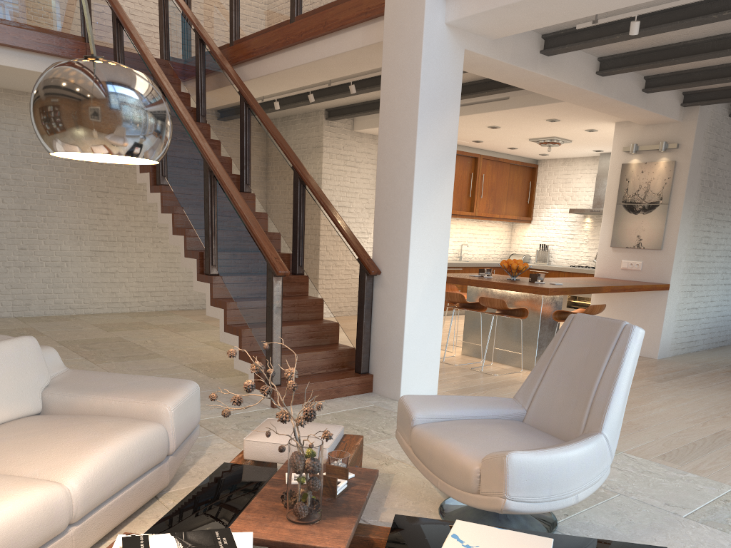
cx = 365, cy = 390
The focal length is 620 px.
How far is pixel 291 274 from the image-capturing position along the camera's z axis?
5.97 meters

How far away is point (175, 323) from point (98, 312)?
1.42 metres

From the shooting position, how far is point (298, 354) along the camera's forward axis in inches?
202

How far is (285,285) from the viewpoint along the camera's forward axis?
578cm

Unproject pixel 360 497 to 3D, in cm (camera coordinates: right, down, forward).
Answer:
(-2, 40, 233)

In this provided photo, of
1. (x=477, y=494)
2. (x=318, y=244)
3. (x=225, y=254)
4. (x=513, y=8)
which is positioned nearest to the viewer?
(x=477, y=494)

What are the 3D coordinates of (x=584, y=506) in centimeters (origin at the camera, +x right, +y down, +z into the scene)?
(115, 62, 328)

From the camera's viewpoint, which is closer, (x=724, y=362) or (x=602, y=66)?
(x=602, y=66)

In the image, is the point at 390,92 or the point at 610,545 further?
the point at 390,92

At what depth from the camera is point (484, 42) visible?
16.0 ft

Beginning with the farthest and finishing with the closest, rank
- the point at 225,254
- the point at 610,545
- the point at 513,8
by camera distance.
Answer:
the point at 225,254 → the point at 513,8 → the point at 610,545

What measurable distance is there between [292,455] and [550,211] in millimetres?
10855

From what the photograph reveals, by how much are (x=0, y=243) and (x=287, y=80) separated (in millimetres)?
4433

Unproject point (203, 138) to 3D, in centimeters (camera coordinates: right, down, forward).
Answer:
(-137, -213, 526)

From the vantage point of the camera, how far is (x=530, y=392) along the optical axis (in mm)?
3307

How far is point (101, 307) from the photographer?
9103 millimetres

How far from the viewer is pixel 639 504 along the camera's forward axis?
335cm

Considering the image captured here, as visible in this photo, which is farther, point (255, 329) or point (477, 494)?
point (255, 329)

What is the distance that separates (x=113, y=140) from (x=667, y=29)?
15.5 ft

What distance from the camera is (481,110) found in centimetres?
757

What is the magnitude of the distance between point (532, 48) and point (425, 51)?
1291 mm

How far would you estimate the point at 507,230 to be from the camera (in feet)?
40.1

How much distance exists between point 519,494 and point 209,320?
7.21m
